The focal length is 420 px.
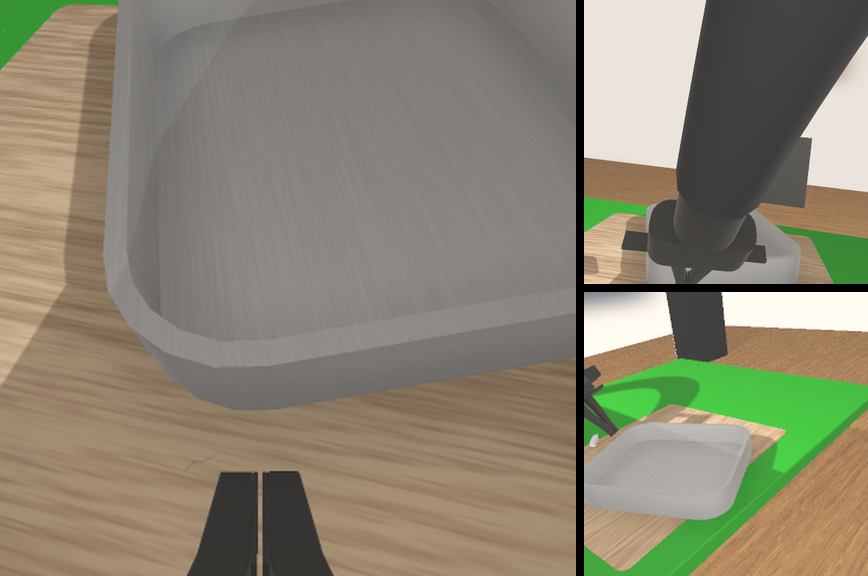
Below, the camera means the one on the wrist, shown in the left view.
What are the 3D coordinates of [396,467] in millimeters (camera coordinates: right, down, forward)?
(35, 57, 137)

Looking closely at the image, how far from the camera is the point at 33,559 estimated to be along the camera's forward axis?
12.5 centimetres

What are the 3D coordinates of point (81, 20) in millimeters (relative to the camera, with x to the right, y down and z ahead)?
(-148, -192, 294)

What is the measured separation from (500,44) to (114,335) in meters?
0.264

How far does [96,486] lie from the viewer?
0.135 metres

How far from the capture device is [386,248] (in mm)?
178

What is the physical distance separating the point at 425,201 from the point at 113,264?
0.134m

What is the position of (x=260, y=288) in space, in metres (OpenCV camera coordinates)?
(-0.011, 0.000, 0.170)

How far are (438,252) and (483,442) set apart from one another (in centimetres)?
7.3

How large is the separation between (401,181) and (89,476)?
17.3 cm

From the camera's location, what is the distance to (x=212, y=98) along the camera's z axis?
0.236 metres

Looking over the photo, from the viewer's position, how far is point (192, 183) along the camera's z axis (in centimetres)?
20.1

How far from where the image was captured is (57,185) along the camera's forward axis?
20.8 centimetres

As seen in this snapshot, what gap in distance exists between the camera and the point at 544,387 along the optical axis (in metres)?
0.150

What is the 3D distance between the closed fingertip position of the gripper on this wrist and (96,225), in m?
0.146

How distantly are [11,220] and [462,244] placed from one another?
20.7 centimetres

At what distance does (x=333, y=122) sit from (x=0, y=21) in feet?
0.891

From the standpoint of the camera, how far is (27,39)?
0.934ft

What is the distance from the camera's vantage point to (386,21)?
0.884ft
